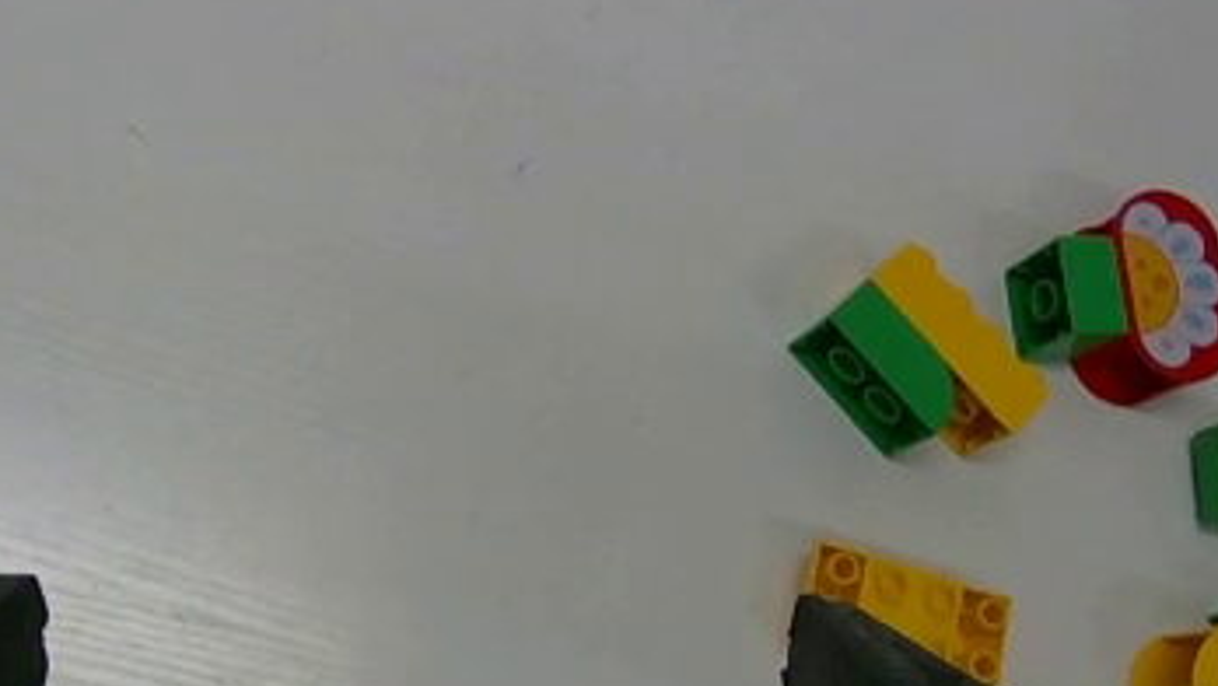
If the camera were level and pointing due north, would the green brick located at x=1065, y=313 be toward the west or east?
Answer:
east
Sharing only one half of the picture, right or left, which half would mostly leave out the green brick located at x=1065, y=313?
Answer:
left
